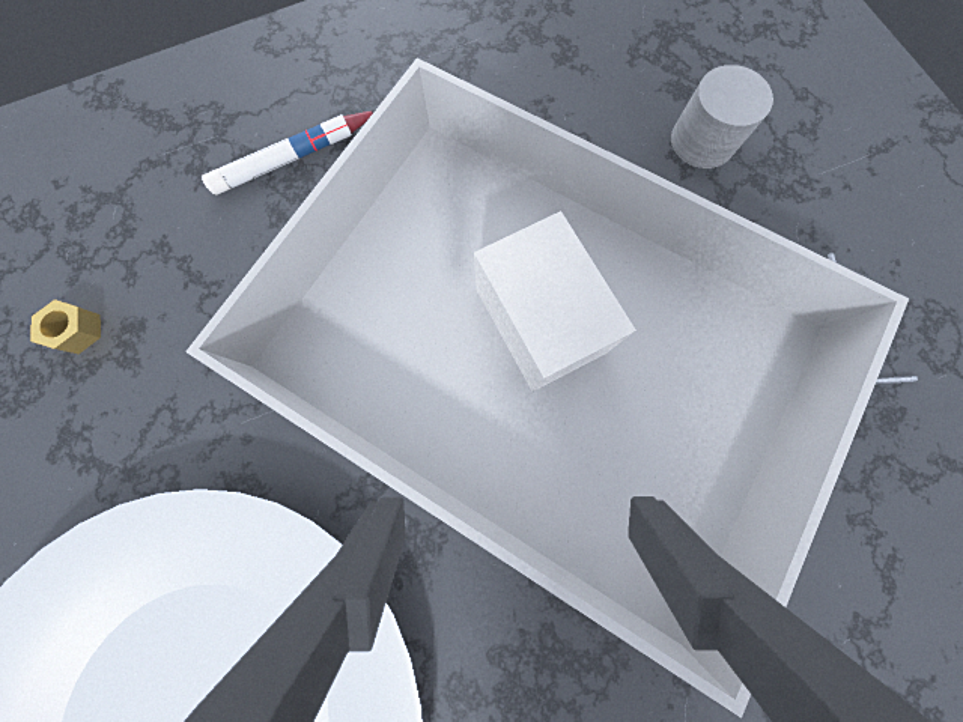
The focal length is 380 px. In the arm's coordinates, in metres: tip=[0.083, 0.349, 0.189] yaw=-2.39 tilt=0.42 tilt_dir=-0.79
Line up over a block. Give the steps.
Block: at (548, 300)
Spot straight below the gripper: (502, 483)
Gap right in the image ~ 0.020 m
Gap up in the image ~ 0.086 m
Image right, in the arm's axes = (cos(yaw), sin(yaw)) = (cos(-2.39), sin(-2.39)) = (-0.731, -0.683)
Image up, in the arm's axes = (-sin(yaw), cos(yaw)) = (0.683, -0.731)
Move = gap right * image right + gap up * image up = 0.020 * (-0.731, -0.683) + 0.086 * (0.683, -0.731) = (0.044, -0.077) m
Target = tip + move = (0.083, 0.349) + (0.044, -0.077) = (0.127, 0.272) m
Distance to move = sqrt(0.044**2 + (-0.077)**2) = 0.089 m
Lined up already (within 0.02 m)? 0.089 >= 0.02, so no
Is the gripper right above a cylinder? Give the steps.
Cylinder: at (721, 116)
Spot straight below the gripper: (502, 483)
Gap right in the image ~ 0.123 m
Gap up in the image ~ 0.201 m
Image right, in the arm's axes = (cos(yaw), sin(yaw)) = (cos(-2.39), sin(-2.39)) = (-0.731, -0.683)
Image up, in the arm's axes = (-sin(yaw), cos(yaw)) = (0.683, -0.731)
Move = gap right * image right + gap up * image up = 0.123 * (-0.731, -0.683) + 0.201 * (0.683, -0.731) = (0.047, -0.231) m
Target = tip + move = (0.083, 0.349) + (0.047, -0.231) = (0.130, 0.118) m
Distance to move = sqrt(0.047**2 + (-0.231)**2) = 0.236 m
Lined up (within 0.02 m)? 0.236 >= 0.02, so no
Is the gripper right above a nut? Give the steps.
Nut: at (56, 322)
Spot straight below the gripper: (502, 483)
Gap right in the image ~ -0.259 m
Gap up in the image ~ 0.090 m
Image right, in the arm's axes = (cos(yaw), sin(yaw)) = (cos(-2.39), sin(-2.39)) = (-0.731, -0.683)
Image up, in the arm's axes = (-sin(yaw), cos(yaw)) = (0.683, -0.731)
Move = gap right * image right + gap up * image up = -0.259 * (-0.731, -0.683) + 0.090 * (0.683, -0.731) = (0.251, 0.111) m
Target = tip + move = (0.083, 0.349) + (0.251, 0.111) = (0.334, 0.460) m
Distance to move = sqrt(0.251**2 + 0.111**2) = 0.274 m
Lined up (within 0.02 m)? 0.274 >= 0.02, so no
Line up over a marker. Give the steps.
Marker: at (283, 152)
Spot straight below the gripper: (502, 483)
Gap right in the image ~ -0.136 m
Gap up in the image ~ 0.200 m
Image right, in the arm's axes = (cos(yaw), sin(yaw)) = (cos(-2.39), sin(-2.39)) = (-0.731, -0.683)
Image up, in the arm's axes = (-sin(yaw), cos(yaw)) = (0.683, -0.731)
Move = gap right * image right + gap up * image up = -0.136 * (-0.731, -0.683) + 0.200 * (0.683, -0.731) = (0.236, -0.053) m
Target = tip + move = (0.083, 0.349) + (0.236, -0.053) = (0.319, 0.296) m
Distance to move = sqrt(0.236**2 + (-0.053)**2) = 0.242 m
Lined up already (within 0.02 m)? 0.242 >= 0.02, so no
